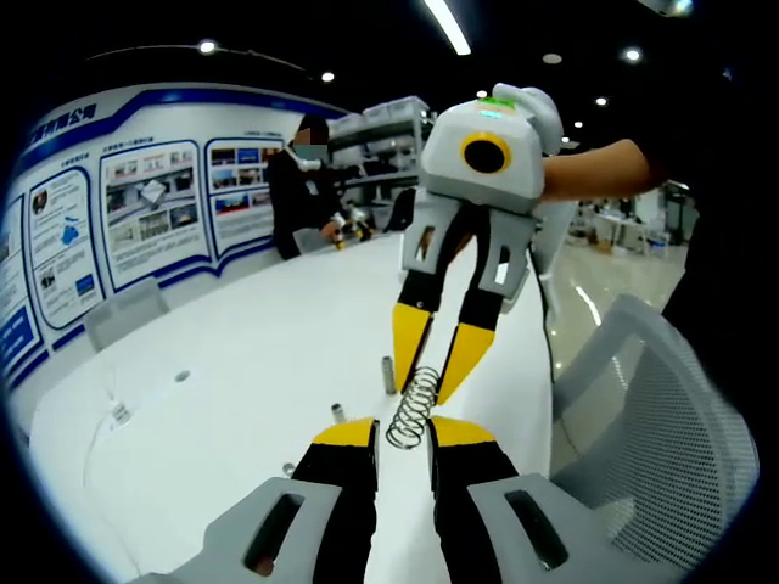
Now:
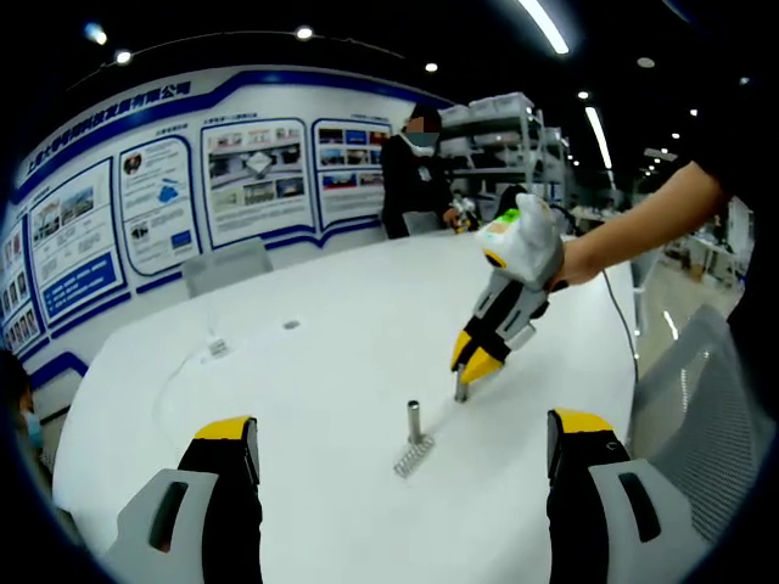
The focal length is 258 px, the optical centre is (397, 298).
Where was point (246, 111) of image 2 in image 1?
[143, 135]
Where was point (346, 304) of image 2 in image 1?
[233, 345]
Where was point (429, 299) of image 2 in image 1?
[315, 327]
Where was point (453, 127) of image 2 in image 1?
[346, 136]
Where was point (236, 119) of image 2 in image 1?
[133, 145]
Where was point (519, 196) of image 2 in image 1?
moved
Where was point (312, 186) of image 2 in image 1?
[205, 212]
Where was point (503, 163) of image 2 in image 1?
[395, 168]
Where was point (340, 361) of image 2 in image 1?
[229, 414]
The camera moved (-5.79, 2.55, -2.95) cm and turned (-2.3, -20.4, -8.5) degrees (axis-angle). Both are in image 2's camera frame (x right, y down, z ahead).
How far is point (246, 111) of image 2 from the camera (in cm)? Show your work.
Same point in image 1: (143, 135)
Lens distortion: too large to triangulate
Estimated depth ~ 145.7 cm
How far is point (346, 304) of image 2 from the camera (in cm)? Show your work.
Same point in image 1: (233, 345)
Lens distortion: too large to triangulate
Estimated depth ~ 60.7 cm
